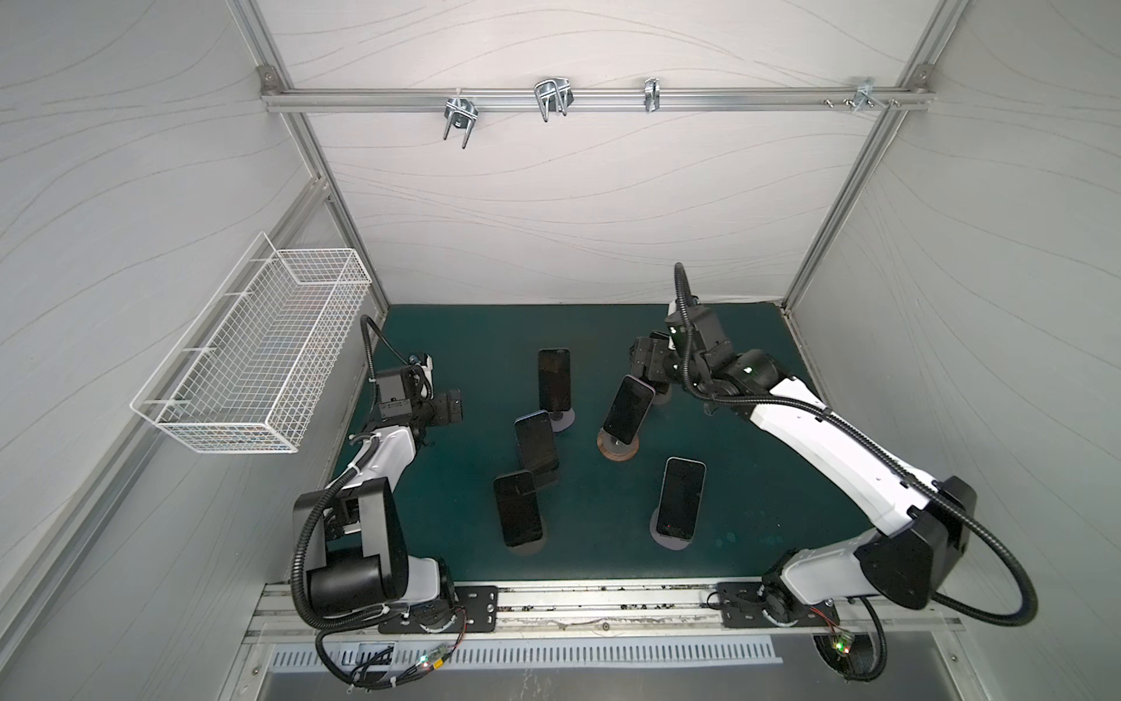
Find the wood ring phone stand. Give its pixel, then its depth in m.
(613, 449), 0.950 m
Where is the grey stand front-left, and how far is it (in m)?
(526, 549), 0.807 m
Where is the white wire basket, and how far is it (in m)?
(257, 365), 0.704 m
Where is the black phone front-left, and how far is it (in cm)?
(515, 495), 75.0 cm
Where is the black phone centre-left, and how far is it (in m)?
(535, 437), 0.822 m
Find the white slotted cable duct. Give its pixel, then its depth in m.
(375, 661), 0.723 m
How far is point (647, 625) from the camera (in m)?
0.742
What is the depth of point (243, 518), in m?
0.711
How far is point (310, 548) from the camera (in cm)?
43.0
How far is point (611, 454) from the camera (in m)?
0.944
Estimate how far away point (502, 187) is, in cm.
98.7
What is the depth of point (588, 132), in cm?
89.4
